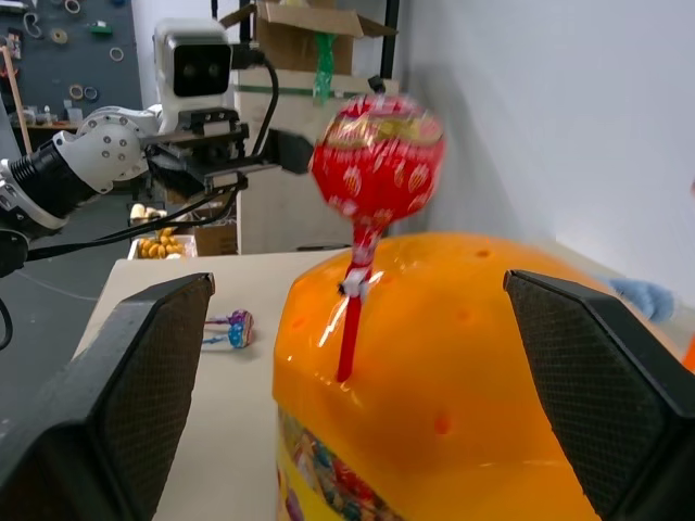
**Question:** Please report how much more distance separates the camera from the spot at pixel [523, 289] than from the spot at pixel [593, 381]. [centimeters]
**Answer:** 2.7 centimetres

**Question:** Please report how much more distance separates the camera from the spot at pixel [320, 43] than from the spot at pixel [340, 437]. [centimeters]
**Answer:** 78.7 centimetres

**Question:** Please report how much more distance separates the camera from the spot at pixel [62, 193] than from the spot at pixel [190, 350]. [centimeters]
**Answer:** 24.8 centimetres

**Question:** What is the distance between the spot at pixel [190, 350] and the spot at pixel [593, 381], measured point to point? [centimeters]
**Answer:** 7.4 centimetres

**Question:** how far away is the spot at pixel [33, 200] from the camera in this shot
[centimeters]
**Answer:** 33.0 centimetres

